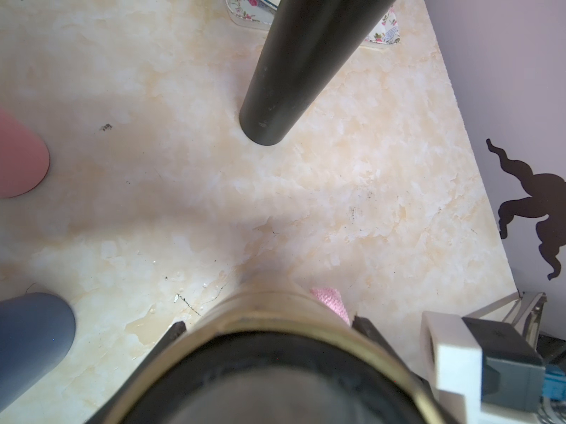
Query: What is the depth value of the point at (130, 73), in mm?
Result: Close to 248 millimeters.
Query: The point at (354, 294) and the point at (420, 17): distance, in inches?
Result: Straight line: 20.3 inches.
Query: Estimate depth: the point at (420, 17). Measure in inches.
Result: It's roughly 18.6 inches from the lens.
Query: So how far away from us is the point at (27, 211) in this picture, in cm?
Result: Estimated at 19.7 centimeters.
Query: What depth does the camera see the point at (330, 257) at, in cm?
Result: 31.4 centimeters from the camera.
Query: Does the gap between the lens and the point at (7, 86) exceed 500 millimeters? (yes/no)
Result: no
